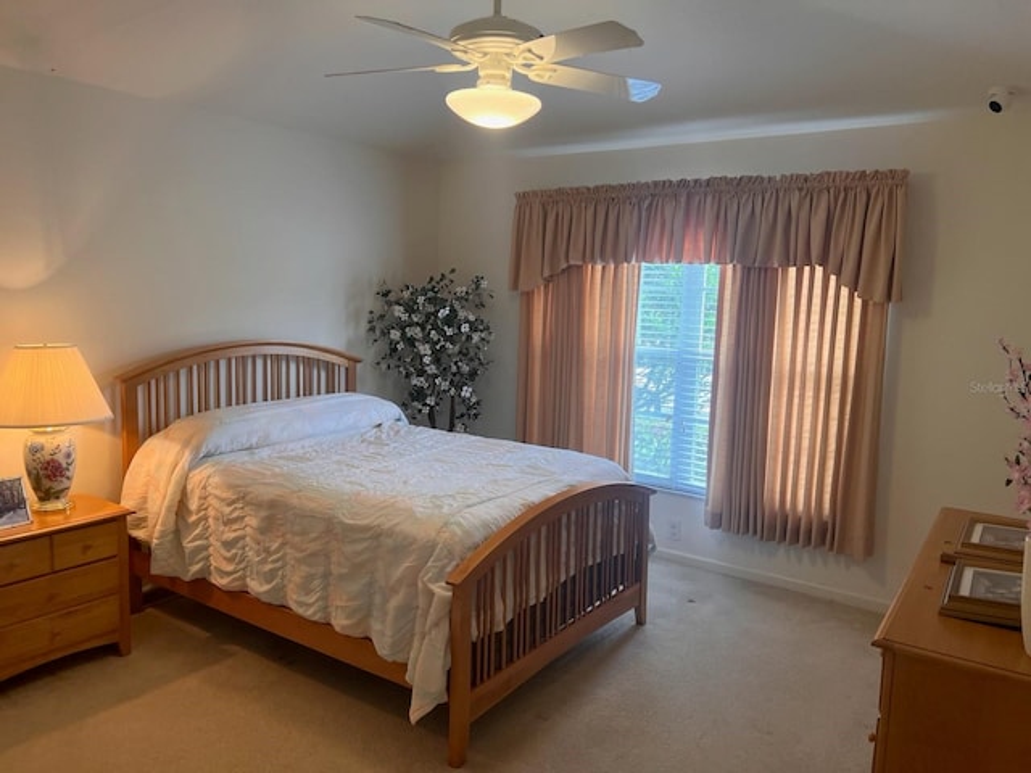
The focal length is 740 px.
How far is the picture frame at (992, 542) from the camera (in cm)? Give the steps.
Endpoints: (960, 534), (1024, 545)
Physical span ≈ 19.0 cm
Span in the image = √((1024 − 960)² + (545 − 534)²) = 65 px
Depth = focal length × physical span ÷ span in the image = 740 × 19.0 ÷ 65 = 216.3 cm
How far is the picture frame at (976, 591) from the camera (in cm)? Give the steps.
Endpoints: (946, 587), (1020, 601)
Physical span ≈ 17.8 cm
Span in the image = √((1020 − 946)² + (601 − 587)²) = 75 px
Depth = focal length × physical span ÷ span in the image = 740 × 17.8 ÷ 75 = 175.6 cm
